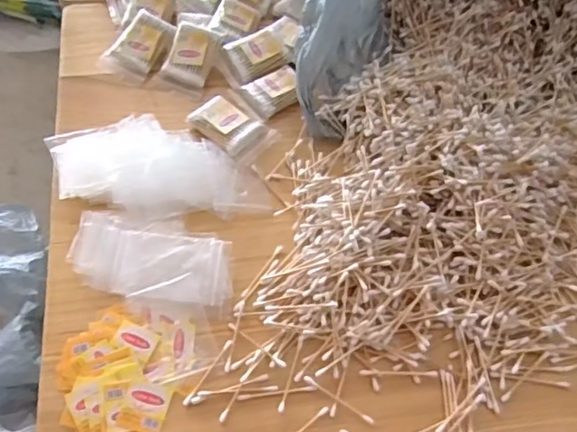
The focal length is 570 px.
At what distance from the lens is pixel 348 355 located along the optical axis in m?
0.51

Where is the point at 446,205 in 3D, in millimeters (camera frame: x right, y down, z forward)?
(157, -10, 581)

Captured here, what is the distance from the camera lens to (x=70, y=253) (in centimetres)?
53.4

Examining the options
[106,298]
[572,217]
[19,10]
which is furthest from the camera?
[19,10]

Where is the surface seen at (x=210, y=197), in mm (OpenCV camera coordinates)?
(-80, -18, 578)

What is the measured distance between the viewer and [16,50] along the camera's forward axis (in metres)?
1.42

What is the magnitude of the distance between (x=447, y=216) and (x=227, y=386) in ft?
0.89

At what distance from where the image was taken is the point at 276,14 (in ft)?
2.50

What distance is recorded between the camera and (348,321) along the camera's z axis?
52.2cm

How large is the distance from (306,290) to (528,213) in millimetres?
239

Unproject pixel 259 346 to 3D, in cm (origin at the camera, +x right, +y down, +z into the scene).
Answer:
(-2.7, 11.9, 51.0)

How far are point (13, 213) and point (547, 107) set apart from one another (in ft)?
2.65

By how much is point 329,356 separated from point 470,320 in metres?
0.14

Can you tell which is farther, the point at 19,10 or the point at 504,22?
the point at 19,10

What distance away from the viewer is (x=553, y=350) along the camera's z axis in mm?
526

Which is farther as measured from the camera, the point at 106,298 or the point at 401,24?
the point at 401,24

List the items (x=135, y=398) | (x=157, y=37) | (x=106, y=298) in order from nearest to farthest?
(x=135, y=398) → (x=106, y=298) → (x=157, y=37)

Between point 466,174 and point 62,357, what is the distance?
1.384 ft

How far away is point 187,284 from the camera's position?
0.52 meters

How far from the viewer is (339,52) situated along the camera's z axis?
0.66m

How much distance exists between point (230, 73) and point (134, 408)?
0.40 metres

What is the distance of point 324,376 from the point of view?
495 mm
